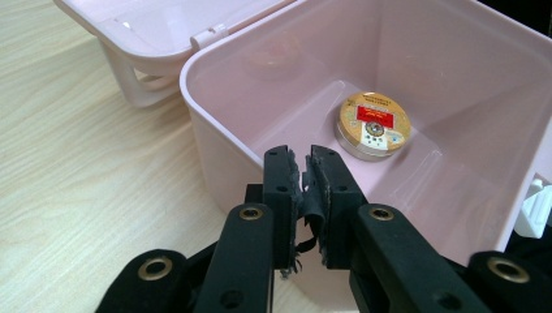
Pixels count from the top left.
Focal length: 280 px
the small round tin at (372, 125) breadth: 6.7cm
estimated depth of the small round tin at (372, 125): 26.7cm
